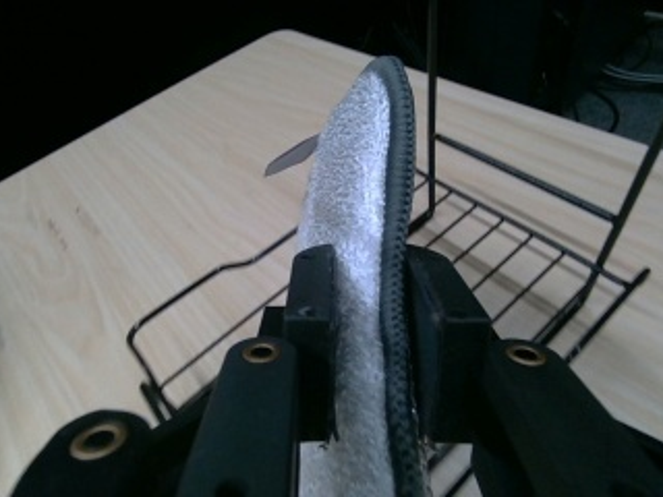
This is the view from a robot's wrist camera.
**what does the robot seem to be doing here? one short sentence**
it seems to be moving a fuzzy grey item with dark trim to or from a black wire rack.

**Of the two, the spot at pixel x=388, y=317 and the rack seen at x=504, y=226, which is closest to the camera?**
the spot at pixel x=388, y=317

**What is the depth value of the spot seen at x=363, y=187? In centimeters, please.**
10.6cm

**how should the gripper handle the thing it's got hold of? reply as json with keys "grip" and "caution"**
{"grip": "pinch it gently from both sides", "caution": "it looks soft, so avoid squashing it or snagging its edge"}

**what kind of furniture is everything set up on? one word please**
table

